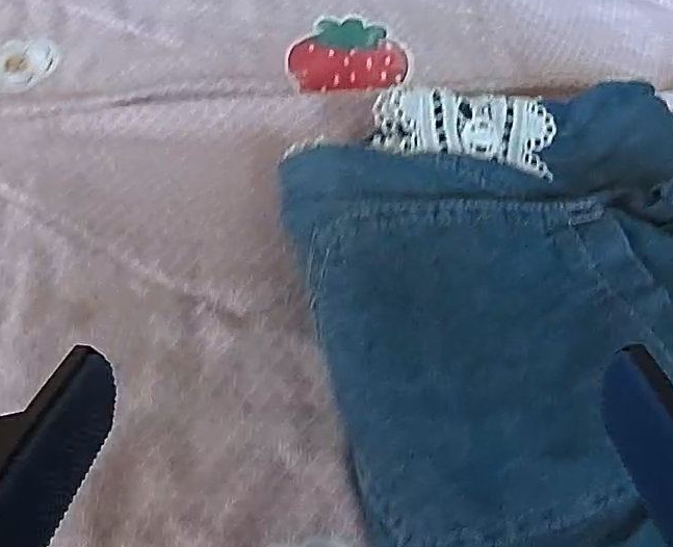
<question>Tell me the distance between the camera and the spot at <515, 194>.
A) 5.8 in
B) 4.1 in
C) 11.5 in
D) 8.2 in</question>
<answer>D)</answer>
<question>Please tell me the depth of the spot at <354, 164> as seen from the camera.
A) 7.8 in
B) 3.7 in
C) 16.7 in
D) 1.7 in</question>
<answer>A)</answer>
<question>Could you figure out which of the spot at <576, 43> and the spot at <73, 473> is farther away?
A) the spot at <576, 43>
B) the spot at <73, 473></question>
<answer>A)</answer>
